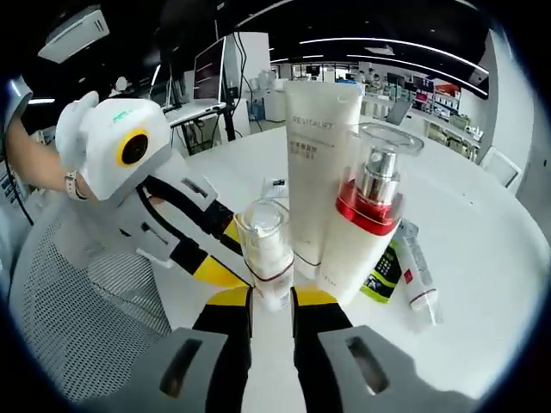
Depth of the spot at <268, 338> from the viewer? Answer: 14 centimetres
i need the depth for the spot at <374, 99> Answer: 213 centimetres
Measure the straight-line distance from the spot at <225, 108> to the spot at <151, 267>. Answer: 54 centimetres
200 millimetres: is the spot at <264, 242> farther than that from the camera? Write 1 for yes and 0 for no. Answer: 0
